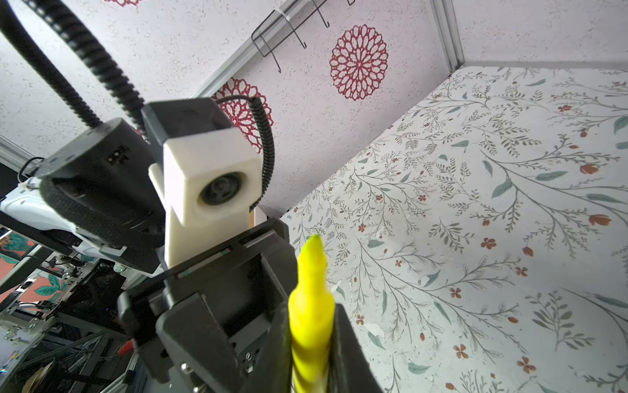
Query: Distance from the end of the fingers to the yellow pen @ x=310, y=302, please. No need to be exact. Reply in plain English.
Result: The distance from the fingertips to the yellow pen @ x=310, y=302 is 0.03 m.
